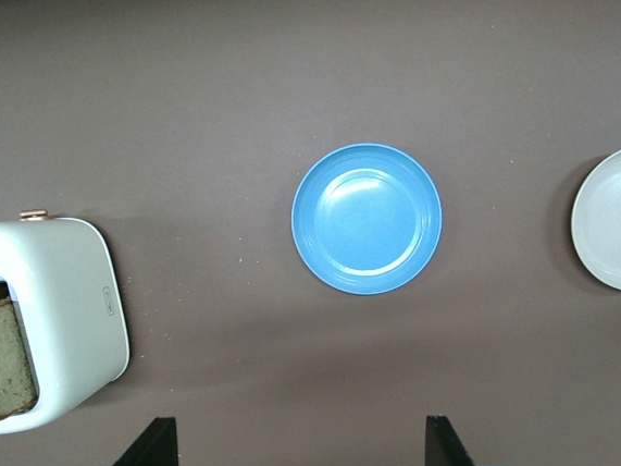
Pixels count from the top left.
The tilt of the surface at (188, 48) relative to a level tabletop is 0 deg.
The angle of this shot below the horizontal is 87 deg.
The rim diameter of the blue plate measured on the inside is 18.4 centimetres.
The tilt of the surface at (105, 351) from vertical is 0 deg.
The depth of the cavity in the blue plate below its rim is 1.4 centimetres.
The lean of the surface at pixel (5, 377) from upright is 3 deg.
